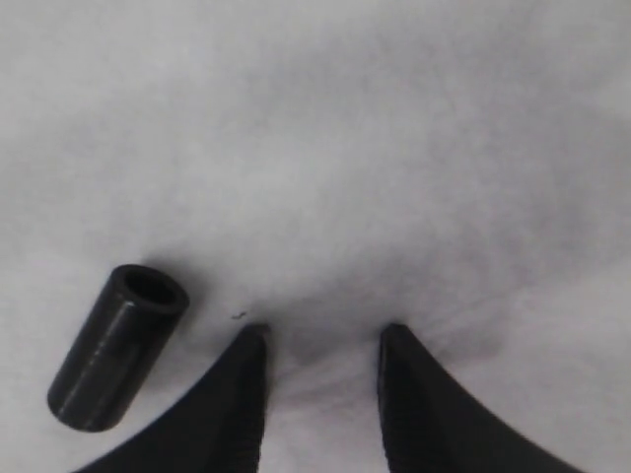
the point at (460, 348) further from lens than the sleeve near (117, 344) yes
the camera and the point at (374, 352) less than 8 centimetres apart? no
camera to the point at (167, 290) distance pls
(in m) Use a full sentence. The point at (167, 290) lies at roughly 0.105 metres from the camera.
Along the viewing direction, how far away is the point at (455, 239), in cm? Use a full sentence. From the lens, the point at (455, 239) is about 11.2 centimetres away.
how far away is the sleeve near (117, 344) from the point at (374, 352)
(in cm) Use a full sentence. A straight line from the point at (374, 352) to the sleeve near (117, 344) would be 5.8 centimetres long.
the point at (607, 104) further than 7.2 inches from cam no
